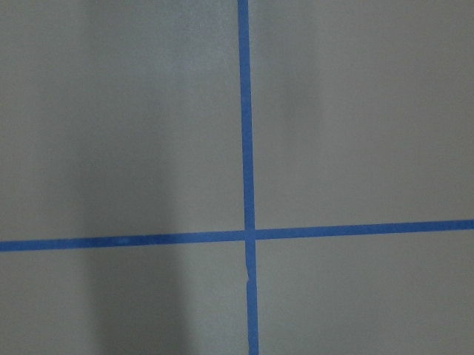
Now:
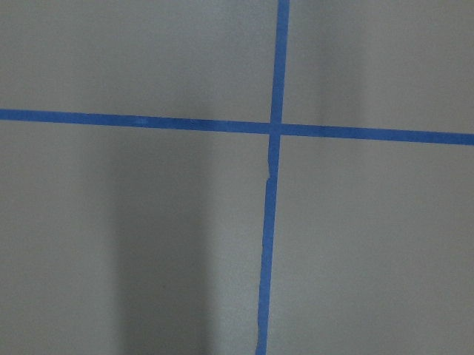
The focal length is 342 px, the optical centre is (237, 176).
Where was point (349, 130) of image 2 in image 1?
[317, 229]
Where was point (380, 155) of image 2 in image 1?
[346, 249]
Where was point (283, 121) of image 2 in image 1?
[256, 227]
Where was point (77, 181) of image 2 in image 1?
[64, 304]
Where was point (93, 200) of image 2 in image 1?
[82, 320]
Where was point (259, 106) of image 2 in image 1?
[233, 216]
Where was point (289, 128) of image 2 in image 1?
[262, 233]
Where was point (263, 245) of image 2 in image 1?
[249, 344]
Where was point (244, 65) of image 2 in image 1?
[215, 180]
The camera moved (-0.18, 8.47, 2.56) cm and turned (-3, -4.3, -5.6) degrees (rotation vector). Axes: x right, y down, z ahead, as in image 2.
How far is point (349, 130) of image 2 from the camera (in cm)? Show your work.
Same point in image 1: (317, 229)
Lens distortion: small
With the camera's turn undone = (317, 229) rotated by (3, 4.3, 5.6) degrees = (339, 221)
Shift in y = 221 - 130 = 91 px
Pixels from centre = 221 - 176 = 45 px
Depth = (focal length * move down - pixels from centre * move ahead) / shift = (342 * 8.47 - 45 * 2.56) / 91 = (2896.74 - 115.2) / 91 = 2781.54 / 91 = 30.6 cm
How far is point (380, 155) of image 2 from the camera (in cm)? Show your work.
Same point in image 1: (346, 249)
Lens distortion: small
With the camera's turn undone = (346, 249) rotated by (3, 4.3, 5.6) degrees = (367, 244)
Shift in y = 244 - 155 = 89 px
Pixels from centre = 244 - 176 = 68 px
Depth = (focal length * move down - pixels from centre * move ahead) / shift = (342 * 8.47 - 68 * 2.56) / 89 = (2896.74 - 174.08) / 89 = 2722.66 / 89 = 30.6 cm
